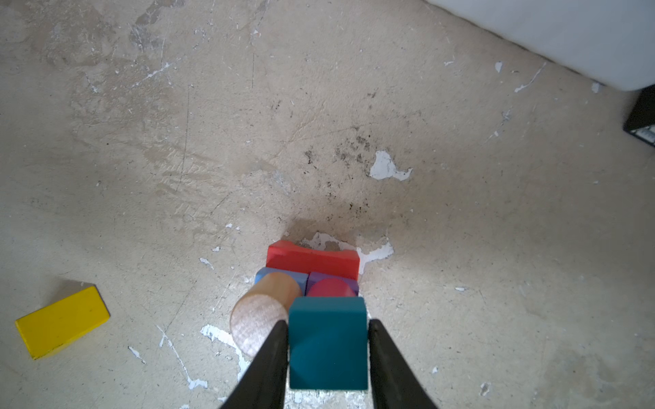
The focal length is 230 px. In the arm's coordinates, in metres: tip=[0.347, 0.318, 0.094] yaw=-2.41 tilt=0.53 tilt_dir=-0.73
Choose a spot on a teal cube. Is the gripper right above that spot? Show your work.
Teal cube: at (328, 343)
Where the gripper would land: (324, 334)
Offset right in the image ≈ 0.002 m
Offset up in the image ≈ 0.001 m
Image right, in the arm's axes = (cos(yaw), sin(yaw)) = (cos(-2.41), sin(-2.41)) = (-0.744, -0.668)
Image up, in the arm's axes = (-sin(yaw), cos(yaw)) = (0.668, -0.744)
Move = offset right × image right + offset up × image up = 0.002 × (-0.744, -0.668) + 0.001 × (0.668, -0.744) = (-0.001, -0.002) m
New position = tip + move = (0.347, 0.318) + (-0.001, -0.002) = (0.346, 0.316) m
Distance to move = √((-0.001)² + (-0.002)²) = 0.002 m
Lined up (within 0.02 m)? 0.002 < 0.02, so yes
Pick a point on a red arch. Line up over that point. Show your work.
Red arch: at (311, 259)
Where the gripper would land: (324, 334)
Offset right in the image ≈ -0.011 m
Offset up in the image ≈ 0.019 m
Image right, in the arm's axes = (cos(yaw), sin(yaw)) = (cos(-2.41), sin(-2.41)) = (-0.744, -0.668)
Image up, in the arm's axes = (-sin(yaw), cos(yaw)) = (0.668, -0.744)
Move = offset right × image right + offset up × image up = -0.011 × (-0.744, -0.668) + 0.019 × (0.668, -0.744) = (0.021, -0.007) m
New position = tip + move = (0.347, 0.318) + (0.021, -0.007) = (0.368, 0.311) m
Distance to move = √(0.021² + (-0.007)²) = 0.022 m
Lined up to begin with (within 0.02 m)? 0.022 ≥ 0.02, so no
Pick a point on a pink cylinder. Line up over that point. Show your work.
Pink cylinder: at (331, 288)
Where the gripper would land: (324, 334)
Offset right in the image ≈ 0.002 m
Offset up in the image ≈ 0.010 m
Image right, in the arm's axes = (cos(yaw), sin(yaw)) = (cos(-2.41), sin(-2.41)) = (-0.744, -0.668)
Image up, in the arm's axes = (-sin(yaw), cos(yaw)) = (0.668, -0.744)
Move = offset right × image right + offset up × image up = 0.002 × (-0.744, -0.668) + 0.010 × (0.668, -0.744) = (0.005, -0.009) m
New position = tip + move = (0.347, 0.318) + (0.005, -0.009) = (0.352, 0.309) m
Distance to move = √(0.005² + (-0.009)²) = 0.010 m
Lined up to begin with (within 0.02 m)? 0.010 < 0.02, so yes
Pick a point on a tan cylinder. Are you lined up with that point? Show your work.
Tan cylinder: at (263, 314)
Where the gripper would land: (324, 334)
Offset right in the image ≈ -0.027 m
Offset up in the image ≈ 0.004 m
Image right, in the arm's axes = (cos(yaw), sin(yaw)) = (cos(-2.41), sin(-2.41)) = (-0.744, -0.668)
Image up, in the arm's axes = (-sin(yaw), cos(yaw)) = (0.668, -0.744)
Move = offset right × image right + offset up × image up = -0.027 × (-0.744, -0.668) + 0.004 × (0.668, -0.744) = (0.023, 0.015) m
New position = tip + move = (0.347, 0.318) + (0.023, 0.015) = (0.370, 0.333) m
Distance to move = √(0.023² + 0.015²) = 0.027 m
Lined up (within 0.02 m)? 0.027 ≥ 0.02, so no
